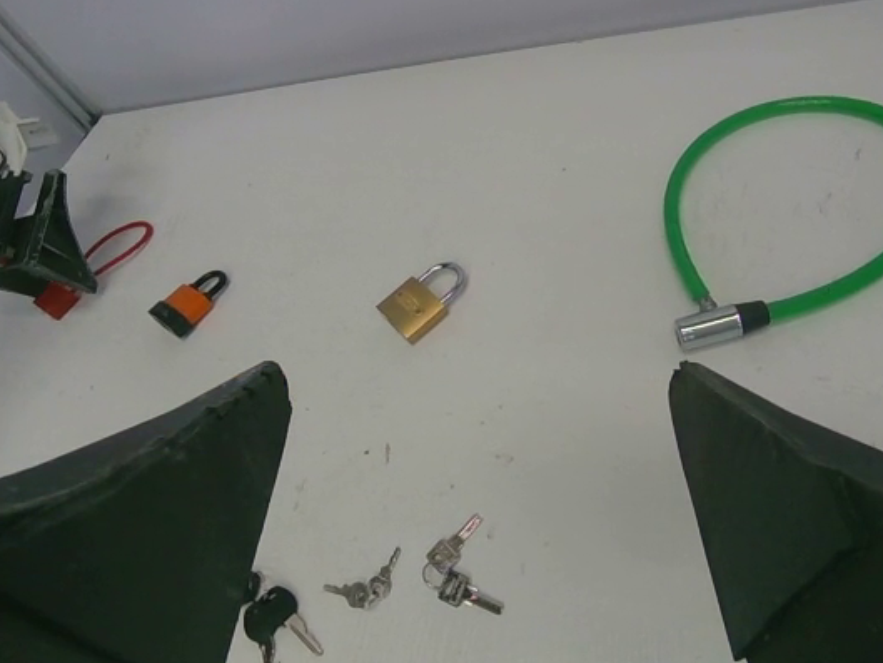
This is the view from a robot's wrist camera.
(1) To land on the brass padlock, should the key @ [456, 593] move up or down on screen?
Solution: Up.
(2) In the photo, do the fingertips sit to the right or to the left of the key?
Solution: Right.
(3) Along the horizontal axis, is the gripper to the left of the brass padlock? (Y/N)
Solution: N.
